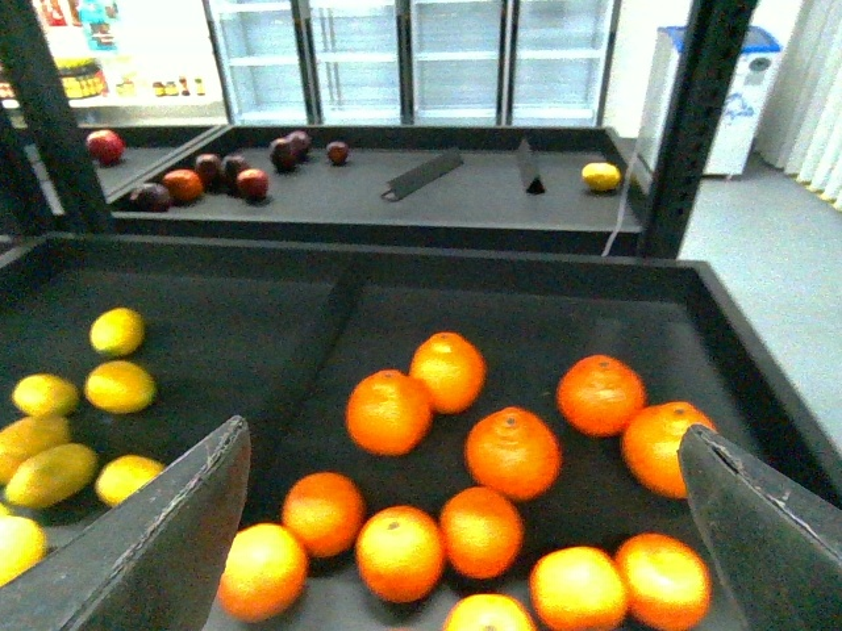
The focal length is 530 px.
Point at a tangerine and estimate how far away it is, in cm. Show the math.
Location: (515, 450)
Edge pixels: (469, 431), (558, 473)
Size in pixels = √((558 − 469)² + (473 − 431)²) = 98 px
Real size ≈ 10.0 cm
Depth = focal length × real size ÷ size in pixels = 530 × 10.0 ÷ 98 = 54.1 cm
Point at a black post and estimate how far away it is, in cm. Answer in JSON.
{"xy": [678, 118], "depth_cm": 76.1}
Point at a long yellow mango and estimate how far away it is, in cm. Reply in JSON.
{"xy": [49, 475], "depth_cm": 54.2}
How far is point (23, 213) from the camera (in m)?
1.053
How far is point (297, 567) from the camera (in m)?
0.452
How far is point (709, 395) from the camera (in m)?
0.689
